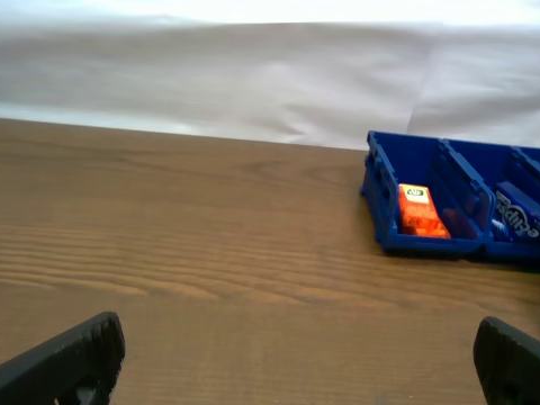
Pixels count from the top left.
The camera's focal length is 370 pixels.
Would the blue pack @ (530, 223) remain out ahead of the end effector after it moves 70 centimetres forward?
no
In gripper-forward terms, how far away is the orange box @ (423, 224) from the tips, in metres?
0.277 metres forward.
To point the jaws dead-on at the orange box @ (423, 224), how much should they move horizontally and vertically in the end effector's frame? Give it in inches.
Move 4.9 inches right and 4.7 inches down.
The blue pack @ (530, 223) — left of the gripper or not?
no
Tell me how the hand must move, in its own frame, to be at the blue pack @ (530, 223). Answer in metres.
Move 0.243 metres right, 0.122 metres down and 0.290 metres forward.
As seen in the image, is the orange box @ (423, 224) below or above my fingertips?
In the image, the orange box @ (423, 224) is above the fingertips.
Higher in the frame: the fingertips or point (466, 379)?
The fingertips are higher in the frame.
